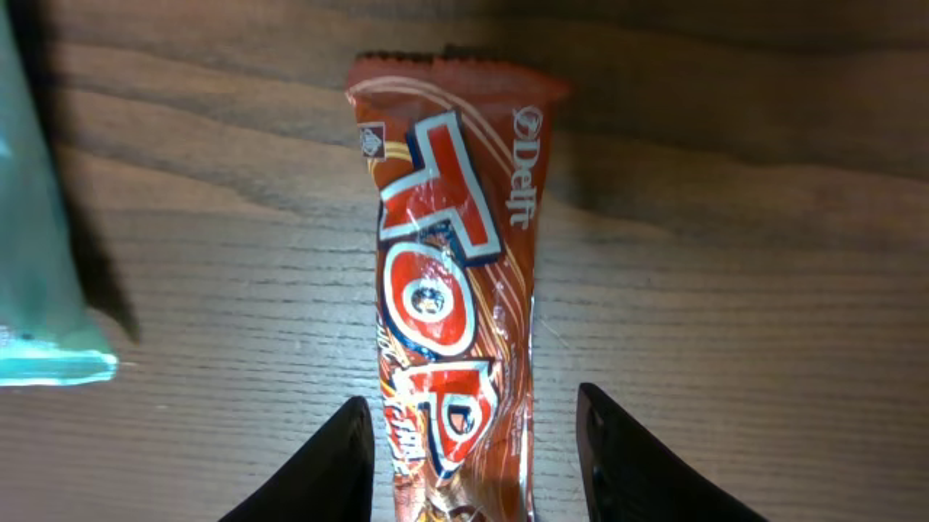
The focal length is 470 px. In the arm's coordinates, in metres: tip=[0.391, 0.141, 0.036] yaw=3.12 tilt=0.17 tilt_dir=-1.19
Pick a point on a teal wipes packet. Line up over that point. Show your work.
Teal wipes packet: pixel (55, 354)
Spot straight below the gripper: (465, 377)
Error right in the picture ≈ -0.112 m
Error up in the picture ≈ -0.001 m
Picture right, in the arm's axes = (cos(yaw), sin(yaw)) = (cos(3.12), sin(3.12)) = (-1.000, 0.022)
Picture up, in the arm's axes = (-sin(yaw), cos(yaw)) = (-0.022, -1.000)
Move = error right × picture right + error up × picture up = -0.112 × (-1.000, 0.022) + (-0.001) × (-0.022, -1.000) = (0.112, -0.001) m
Target = tip + move = (0.391, 0.141) + (0.112, -0.001) = (0.503, 0.140) m
Distance to move = √(0.112² + (-0.001)²) = 0.112 m
Lined up before the move (within 0.02 m)? 0.112 ≥ 0.02, so no
